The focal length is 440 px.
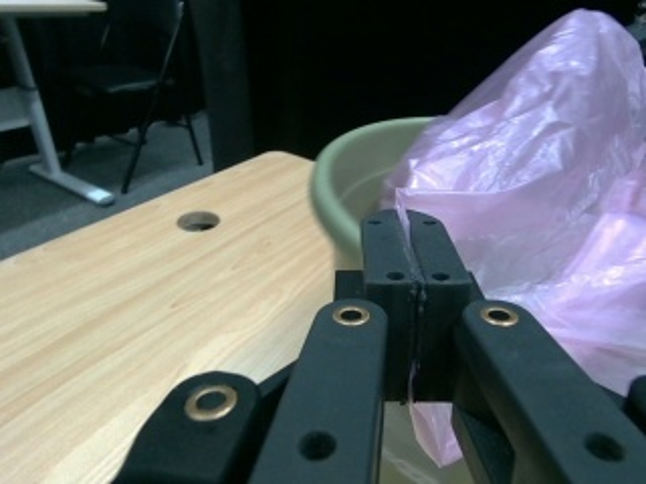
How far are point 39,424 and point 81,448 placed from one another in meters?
0.04

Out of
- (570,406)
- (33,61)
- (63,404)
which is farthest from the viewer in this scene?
(33,61)

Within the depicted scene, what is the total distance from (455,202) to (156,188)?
2019 mm

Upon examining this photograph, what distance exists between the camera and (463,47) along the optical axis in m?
1.07

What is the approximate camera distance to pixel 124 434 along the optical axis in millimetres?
305

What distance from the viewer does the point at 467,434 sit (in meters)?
0.07

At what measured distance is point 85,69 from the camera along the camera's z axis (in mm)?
1937

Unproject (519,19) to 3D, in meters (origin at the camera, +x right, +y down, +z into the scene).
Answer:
(0.447, -0.508, 0.953)

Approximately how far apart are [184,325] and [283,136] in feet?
4.34

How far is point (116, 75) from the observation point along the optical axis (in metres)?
1.90

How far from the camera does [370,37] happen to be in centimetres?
124.7

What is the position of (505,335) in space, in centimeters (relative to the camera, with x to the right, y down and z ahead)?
(2.9, 1.5, 6.8)

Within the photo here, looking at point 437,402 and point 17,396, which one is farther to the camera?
point 17,396

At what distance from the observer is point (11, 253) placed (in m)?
1.54

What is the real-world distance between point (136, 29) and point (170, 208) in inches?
80.83

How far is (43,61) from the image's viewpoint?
2.00 meters

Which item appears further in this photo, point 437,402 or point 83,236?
point 83,236
